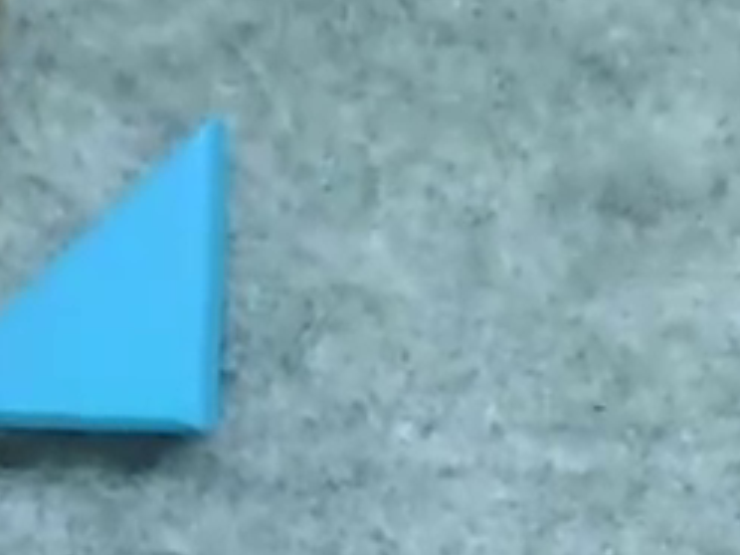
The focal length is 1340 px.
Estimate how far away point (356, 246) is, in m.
0.154
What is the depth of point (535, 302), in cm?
15.3
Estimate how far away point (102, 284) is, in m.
0.145
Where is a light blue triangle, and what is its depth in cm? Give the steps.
Pixel: (108, 344)
Edges: (52, 263), (204, 431)
Apparent size = sqrt((204 - 52)^2 + (431 - 263)^2) = 227 px
True size: about 2.5 cm
Distance = focal length * true size / apparent size = 1340 * 2.5 / 227 = 14.8 cm
